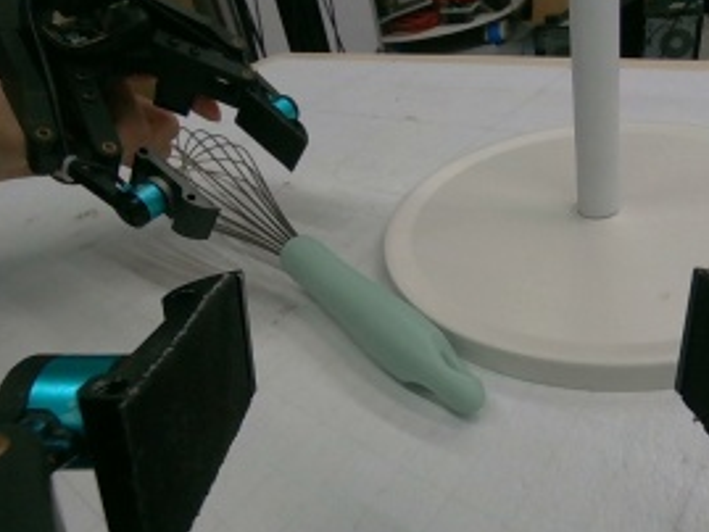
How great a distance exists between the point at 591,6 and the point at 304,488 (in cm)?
20.5

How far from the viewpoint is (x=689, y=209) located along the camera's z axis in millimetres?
246

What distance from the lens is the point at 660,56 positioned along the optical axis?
1.641 m

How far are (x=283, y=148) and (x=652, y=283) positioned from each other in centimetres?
18.5

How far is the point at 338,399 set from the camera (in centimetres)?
22.2

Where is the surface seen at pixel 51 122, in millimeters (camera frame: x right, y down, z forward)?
(-116, -55, 233)

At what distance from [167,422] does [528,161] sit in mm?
287

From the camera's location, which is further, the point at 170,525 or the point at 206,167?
the point at 206,167

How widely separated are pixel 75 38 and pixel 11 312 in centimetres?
17.4

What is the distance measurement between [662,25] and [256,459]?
6.026 feet

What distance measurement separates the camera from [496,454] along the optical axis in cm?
18.3

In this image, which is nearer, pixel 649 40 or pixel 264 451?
pixel 264 451

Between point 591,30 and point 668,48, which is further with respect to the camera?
point 668,48

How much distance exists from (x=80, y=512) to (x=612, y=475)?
7.17 inches

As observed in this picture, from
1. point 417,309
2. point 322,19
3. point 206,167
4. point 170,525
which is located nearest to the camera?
point 170,525

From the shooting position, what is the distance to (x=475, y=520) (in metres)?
0.166

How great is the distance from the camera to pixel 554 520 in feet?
0.525

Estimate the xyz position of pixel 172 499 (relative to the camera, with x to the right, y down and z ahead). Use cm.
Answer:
(-2.3, 3.0, 7.4)

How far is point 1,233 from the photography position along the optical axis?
45.7 centimetres

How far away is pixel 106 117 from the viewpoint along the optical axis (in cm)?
24.6

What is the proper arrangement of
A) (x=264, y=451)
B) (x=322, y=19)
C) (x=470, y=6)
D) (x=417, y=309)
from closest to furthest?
(x=264, y=451) < (x=417, y=309) < (x=322, y=19) < (x=470, y=6)

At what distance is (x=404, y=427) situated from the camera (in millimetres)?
202

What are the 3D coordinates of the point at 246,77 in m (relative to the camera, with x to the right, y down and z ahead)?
(-0.051, -0.091, 0.285)
